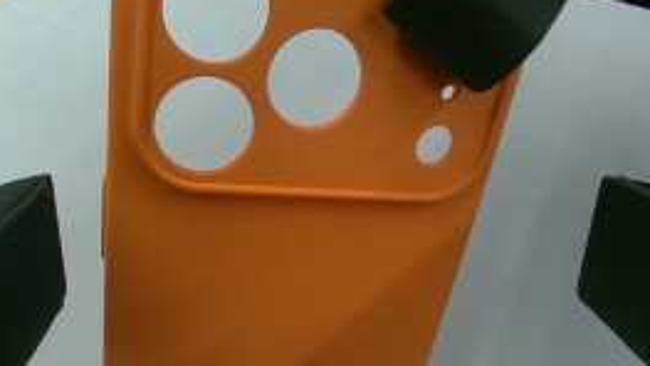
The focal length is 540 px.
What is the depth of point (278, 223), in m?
0.091
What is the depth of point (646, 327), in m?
0.079
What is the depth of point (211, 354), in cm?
10.4
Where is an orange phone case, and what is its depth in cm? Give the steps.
Position in the image: (285, 255)
Opposite edges: (107, 188), (478, 204)
Size in the image = √((478 - 107)² + (204 - 188)²) = 371 px
True size ≈ 6.6 cm
Depth = focal length × true size / size in the image = 540 × 6.6 / 371 = 9.6 cm
